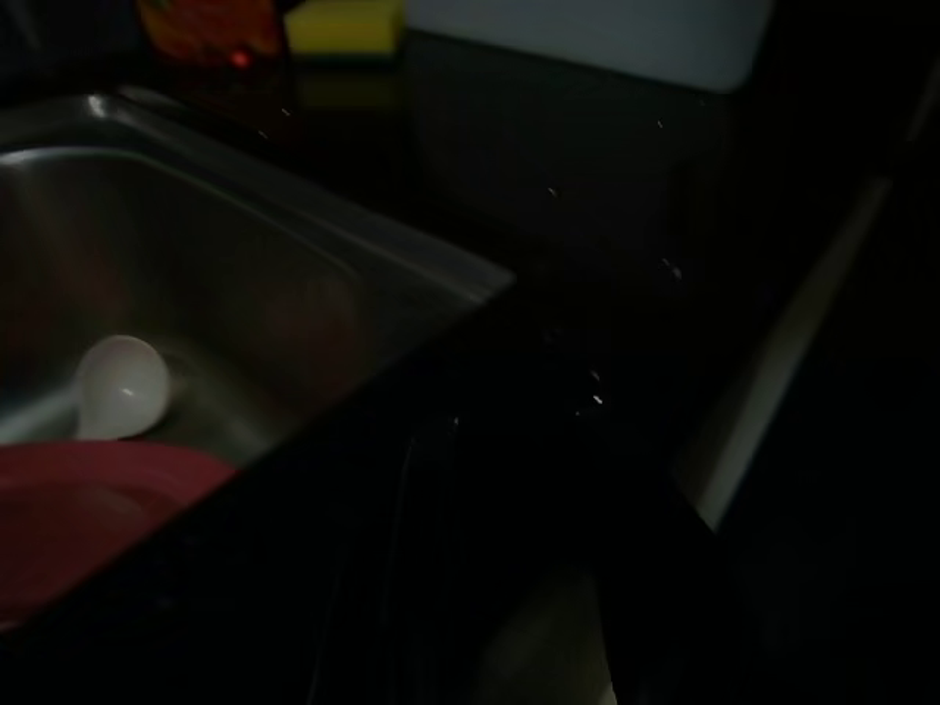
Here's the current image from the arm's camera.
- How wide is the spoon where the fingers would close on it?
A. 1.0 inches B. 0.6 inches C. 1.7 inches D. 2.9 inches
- D.
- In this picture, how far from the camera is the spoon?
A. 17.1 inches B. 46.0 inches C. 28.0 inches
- A.
